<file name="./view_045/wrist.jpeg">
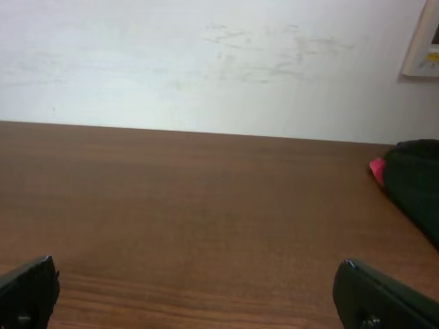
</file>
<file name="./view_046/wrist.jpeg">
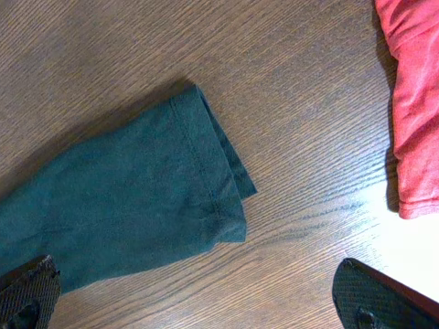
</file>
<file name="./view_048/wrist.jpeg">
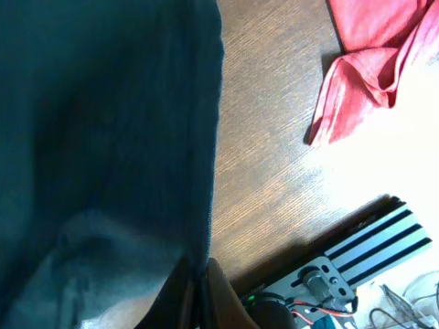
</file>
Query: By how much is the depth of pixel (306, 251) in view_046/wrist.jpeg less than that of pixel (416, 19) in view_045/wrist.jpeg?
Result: 25.8 cm.
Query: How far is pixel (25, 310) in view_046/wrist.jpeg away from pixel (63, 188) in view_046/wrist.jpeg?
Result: 20.2 cm.
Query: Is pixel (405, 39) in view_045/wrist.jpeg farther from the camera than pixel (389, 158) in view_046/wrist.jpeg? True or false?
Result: True.
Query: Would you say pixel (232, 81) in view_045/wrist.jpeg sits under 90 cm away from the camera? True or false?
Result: True.
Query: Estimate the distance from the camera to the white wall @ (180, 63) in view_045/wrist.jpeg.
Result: 55.9 cm.
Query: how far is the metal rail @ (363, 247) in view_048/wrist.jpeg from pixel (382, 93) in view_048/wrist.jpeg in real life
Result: 16.8 cm.
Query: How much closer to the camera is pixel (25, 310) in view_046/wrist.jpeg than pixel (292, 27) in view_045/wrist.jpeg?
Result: 45.6 cm.
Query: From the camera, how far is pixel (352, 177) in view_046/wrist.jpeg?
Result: 25.3 cm.
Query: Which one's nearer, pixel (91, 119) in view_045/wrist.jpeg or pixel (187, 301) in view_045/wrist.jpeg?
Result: Pixel (187, 301) in view_045/wrist.jpeg.
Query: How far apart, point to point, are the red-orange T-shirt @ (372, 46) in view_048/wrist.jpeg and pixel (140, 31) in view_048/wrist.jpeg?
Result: 23.2 cm.
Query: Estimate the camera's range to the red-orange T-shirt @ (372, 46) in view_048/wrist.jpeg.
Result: 30.7 cm.
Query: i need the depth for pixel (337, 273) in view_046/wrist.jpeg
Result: 9.8 cm.
